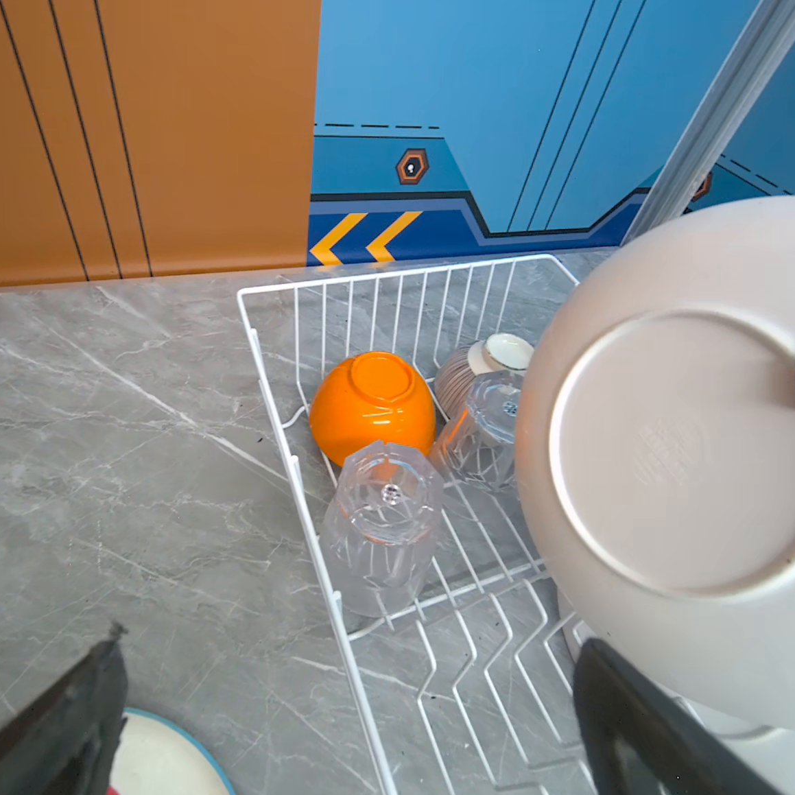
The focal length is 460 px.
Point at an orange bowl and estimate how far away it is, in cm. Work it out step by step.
Location: (372, 401)
Opposite edges: (309, 415), (430, 398)
Apparent size = √((430 − 309)² + (415 − 398)²) = 122 px
Physical size ≈ 10.4 cm
Distance from the camera = focal length × physical size / apparent size = 460 × 10.4 / 122 = 39.2 cm
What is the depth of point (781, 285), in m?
0.165
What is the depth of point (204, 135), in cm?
50.0
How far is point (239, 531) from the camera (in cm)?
37.1
